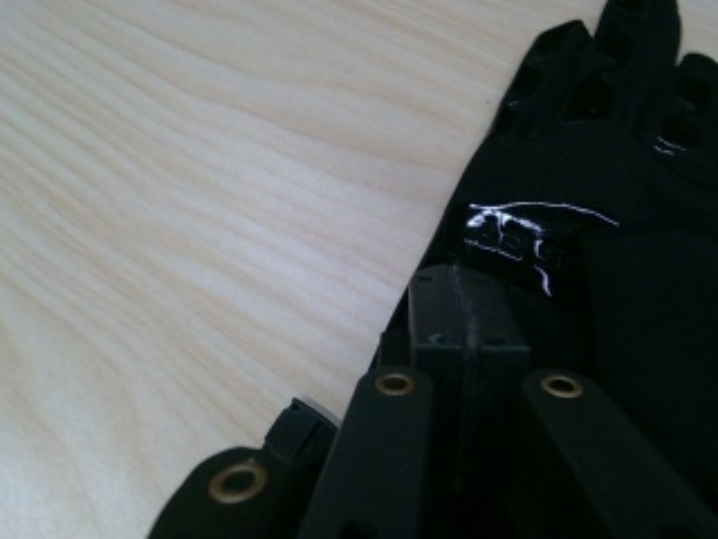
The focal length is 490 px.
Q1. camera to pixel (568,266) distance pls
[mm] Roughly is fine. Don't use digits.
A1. One hundred three millimetres.

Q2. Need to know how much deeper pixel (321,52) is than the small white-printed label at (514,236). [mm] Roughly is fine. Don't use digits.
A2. Fifty-seven millimetres.

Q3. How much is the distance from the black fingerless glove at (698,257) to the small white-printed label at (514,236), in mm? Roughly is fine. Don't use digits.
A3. Forty-one millimetres.

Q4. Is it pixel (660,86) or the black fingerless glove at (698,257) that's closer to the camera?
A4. The black fingerless glove at (698,257).

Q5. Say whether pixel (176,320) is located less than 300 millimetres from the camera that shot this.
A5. Yes.

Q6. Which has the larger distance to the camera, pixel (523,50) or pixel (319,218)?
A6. Pixel (523,50).

